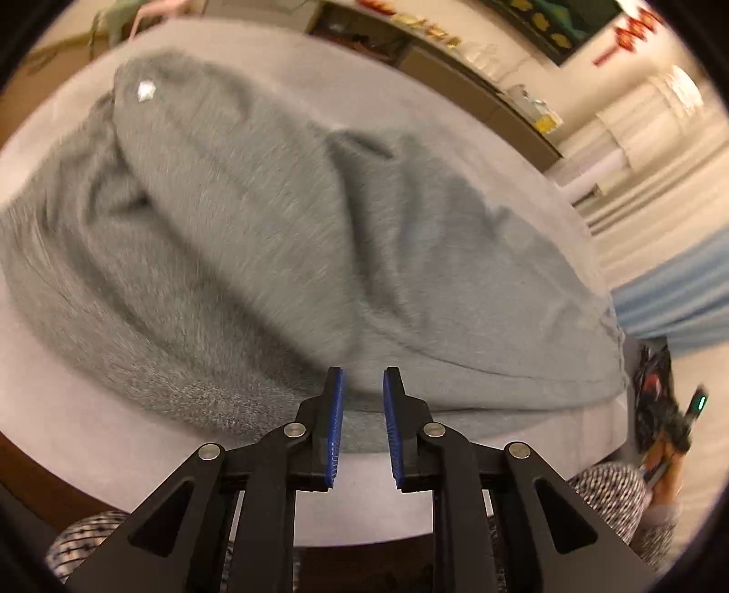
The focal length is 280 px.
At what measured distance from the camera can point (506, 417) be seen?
0.245 meters

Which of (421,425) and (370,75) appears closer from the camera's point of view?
(421,425)

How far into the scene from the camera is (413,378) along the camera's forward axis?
7.97 inches

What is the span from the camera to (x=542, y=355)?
0.301 m

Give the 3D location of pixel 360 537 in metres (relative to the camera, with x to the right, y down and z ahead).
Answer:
(-0.001, 0.166, 0.151)

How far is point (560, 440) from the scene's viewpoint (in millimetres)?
285

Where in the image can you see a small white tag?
(146,90)

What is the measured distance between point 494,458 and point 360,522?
143 millimetres

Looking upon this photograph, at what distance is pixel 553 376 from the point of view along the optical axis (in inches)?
11.84

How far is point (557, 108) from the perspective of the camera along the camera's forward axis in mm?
1217

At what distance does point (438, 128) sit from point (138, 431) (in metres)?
0.534

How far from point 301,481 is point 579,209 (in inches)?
91.16

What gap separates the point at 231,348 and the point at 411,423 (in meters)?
0.122

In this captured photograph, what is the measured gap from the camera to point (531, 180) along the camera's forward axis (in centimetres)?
52.8

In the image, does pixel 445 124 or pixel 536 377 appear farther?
pixel 445 124

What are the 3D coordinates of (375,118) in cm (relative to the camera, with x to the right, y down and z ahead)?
(1.8, -25.0, 32.2)

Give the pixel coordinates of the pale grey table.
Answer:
(69, 434)

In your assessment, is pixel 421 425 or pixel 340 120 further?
pixel 340 120

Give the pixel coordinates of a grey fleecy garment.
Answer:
(283, 237)

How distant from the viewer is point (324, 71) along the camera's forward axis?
0.324 meters
